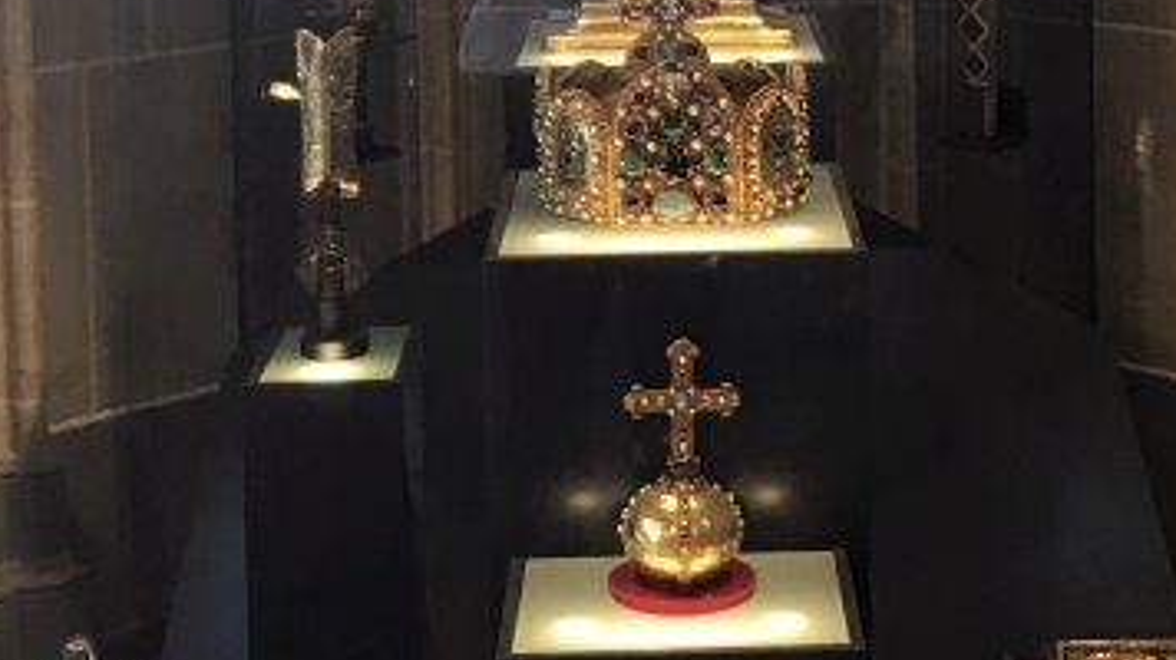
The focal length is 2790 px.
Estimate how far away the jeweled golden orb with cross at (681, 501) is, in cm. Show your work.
Edges: (678, 337), (678, 618)
Real size ~ 30.5 cm
Size in pixels = 618 - 337 = 281 px
Distance from the camera = focal length * real size / size in pixels = 2790 * 30.5 / 281 = 302.8 cm
